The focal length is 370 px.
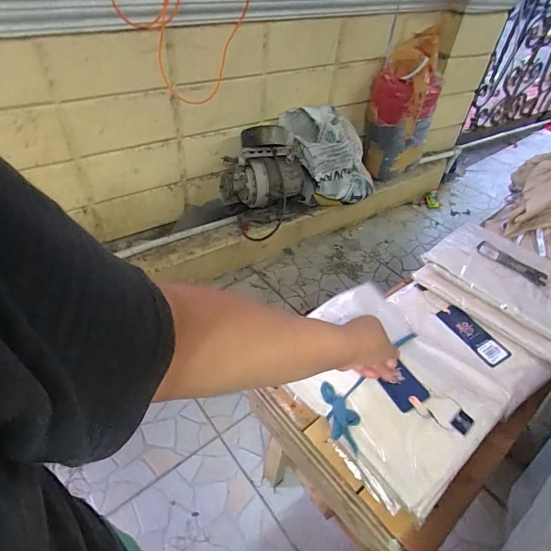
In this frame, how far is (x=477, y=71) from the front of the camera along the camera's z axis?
1.54 metres

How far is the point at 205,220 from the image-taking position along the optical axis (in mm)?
1379

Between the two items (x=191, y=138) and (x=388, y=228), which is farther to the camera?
(x=388, y=228)

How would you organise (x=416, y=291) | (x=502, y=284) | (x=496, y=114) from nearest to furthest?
(x=502, y=284), (x=416, y=291), (x=496, y=114)

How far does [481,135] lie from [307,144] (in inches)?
66.01

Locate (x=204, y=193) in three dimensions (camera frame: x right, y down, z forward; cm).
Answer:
(-25.4, -29.5, 133.1)

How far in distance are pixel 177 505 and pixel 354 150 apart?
1.26 m

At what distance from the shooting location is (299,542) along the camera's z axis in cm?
80.1

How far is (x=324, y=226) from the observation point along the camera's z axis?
1509 millimetres

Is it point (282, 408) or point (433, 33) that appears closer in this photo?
point (282, 408)

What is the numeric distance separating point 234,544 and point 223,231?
897 mm

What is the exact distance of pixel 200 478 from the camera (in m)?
0.88

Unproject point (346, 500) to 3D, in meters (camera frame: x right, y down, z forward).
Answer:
(0.088, 0.277, 0.458)

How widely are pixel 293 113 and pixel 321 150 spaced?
185mm

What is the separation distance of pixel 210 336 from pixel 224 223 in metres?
1.10

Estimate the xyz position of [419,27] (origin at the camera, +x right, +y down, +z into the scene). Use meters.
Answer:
(0.504, -0.870, 1.306)

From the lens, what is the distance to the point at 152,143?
1.11 m

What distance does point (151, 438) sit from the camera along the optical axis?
928 mm

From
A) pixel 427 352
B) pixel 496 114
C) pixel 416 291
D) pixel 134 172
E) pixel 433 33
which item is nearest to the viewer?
pixel 427 352

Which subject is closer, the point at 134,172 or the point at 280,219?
the point at 134,172

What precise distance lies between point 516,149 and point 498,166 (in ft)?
0.82

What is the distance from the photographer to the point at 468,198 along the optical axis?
181.1 centimetres

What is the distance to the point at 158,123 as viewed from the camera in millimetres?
1083
